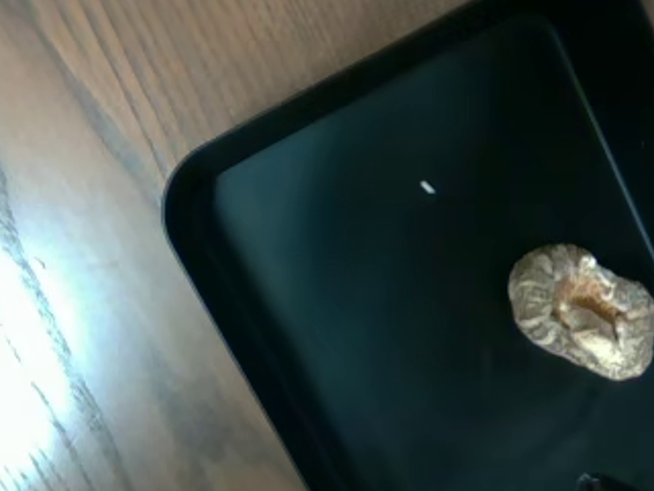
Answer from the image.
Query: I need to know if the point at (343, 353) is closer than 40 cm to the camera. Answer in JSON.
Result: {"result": true}
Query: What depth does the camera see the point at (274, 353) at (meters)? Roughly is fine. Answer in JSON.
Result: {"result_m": 0.28}
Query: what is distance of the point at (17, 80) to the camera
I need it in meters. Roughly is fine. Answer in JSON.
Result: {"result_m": 0.25}
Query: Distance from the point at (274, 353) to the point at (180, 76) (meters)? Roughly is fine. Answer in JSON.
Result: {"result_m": 0.12}
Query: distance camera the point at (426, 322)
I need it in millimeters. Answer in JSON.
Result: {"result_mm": 287}
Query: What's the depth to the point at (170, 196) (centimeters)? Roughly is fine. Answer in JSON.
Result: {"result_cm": 23}
